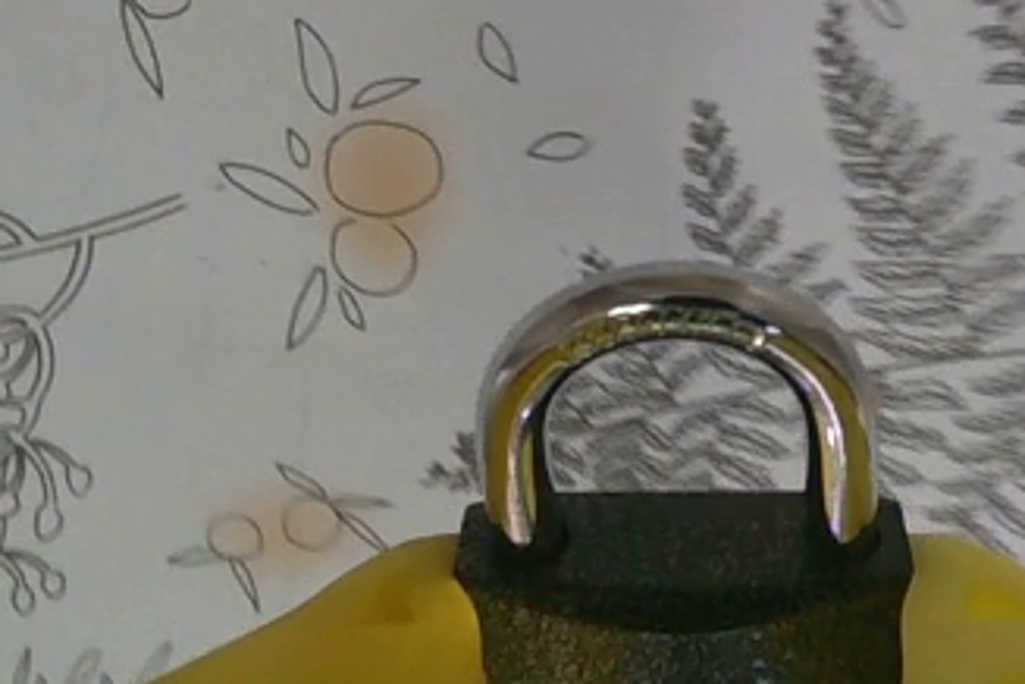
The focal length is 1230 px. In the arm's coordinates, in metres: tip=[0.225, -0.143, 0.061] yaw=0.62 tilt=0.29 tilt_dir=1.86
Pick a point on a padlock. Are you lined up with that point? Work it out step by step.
Padlock: pixel (681, 625)
Where the gripper would land: (705, 618)
Error right in the image ≈ -0.003 m
Error up in the image ≈ 0.008 m
Image right, in the arm's axes = (cos(yaw), sin(yaw)) = (cos(0.62), sin(0.62)) = (0.814, 0.581)
Image up, in the arm's axes = (-sin(yaw), cos(yaw)) = (-0.581, 0.814)
Move = error right × image right + error up × image up = -0.003 × (0.814, 0.581) + 0.008 × (-0.581, 0.814) = (-0.007, 0.005) m
Goal = tip + move = (0.225, -0.143) + (-0.007, 0.005) = (0.218, -0.138) m
Distance to move = √((-0.007)² + 0.005²) = 0.009 m
Lined up (within 0.02 m)? 0.009 < 0.02, so yes
